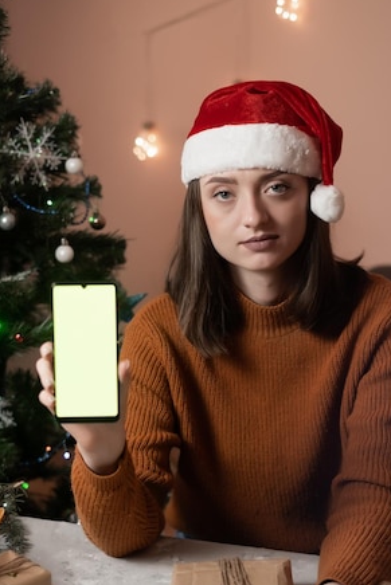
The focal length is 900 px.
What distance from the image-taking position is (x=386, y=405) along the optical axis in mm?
1325

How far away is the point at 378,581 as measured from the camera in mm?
1062

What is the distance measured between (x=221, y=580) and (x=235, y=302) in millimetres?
579

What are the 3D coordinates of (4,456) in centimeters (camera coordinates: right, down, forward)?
(-41, 35, 190)

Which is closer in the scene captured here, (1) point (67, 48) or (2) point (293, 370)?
(2) point (293, 370)

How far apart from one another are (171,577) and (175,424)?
407mm

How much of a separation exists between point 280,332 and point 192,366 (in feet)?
0.51

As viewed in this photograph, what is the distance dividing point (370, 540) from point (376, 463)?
16 cm

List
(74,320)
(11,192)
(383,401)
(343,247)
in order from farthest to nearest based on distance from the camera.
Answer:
(343,247) → (11,192) → (383,401) → (74,320)

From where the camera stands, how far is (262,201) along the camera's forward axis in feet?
4.52

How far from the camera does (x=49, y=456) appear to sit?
6.84 ft

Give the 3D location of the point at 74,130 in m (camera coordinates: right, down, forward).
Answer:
(-0.27, -0.36, 1.98)

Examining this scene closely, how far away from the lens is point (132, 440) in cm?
136

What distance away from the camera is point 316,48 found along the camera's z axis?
2726 mm

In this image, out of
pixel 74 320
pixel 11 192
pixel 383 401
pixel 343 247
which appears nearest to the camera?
pixel 74 320

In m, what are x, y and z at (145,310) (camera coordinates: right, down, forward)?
(-0.08, 0.03, 1.52)

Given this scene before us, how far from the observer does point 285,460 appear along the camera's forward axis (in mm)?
1453

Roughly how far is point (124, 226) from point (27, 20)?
784 mm

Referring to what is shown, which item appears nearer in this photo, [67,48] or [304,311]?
[304,311]

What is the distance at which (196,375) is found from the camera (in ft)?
4.81

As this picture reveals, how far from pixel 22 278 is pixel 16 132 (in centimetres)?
32

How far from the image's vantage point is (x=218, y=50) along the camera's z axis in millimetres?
2916

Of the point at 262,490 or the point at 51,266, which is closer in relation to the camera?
the point at 262,490
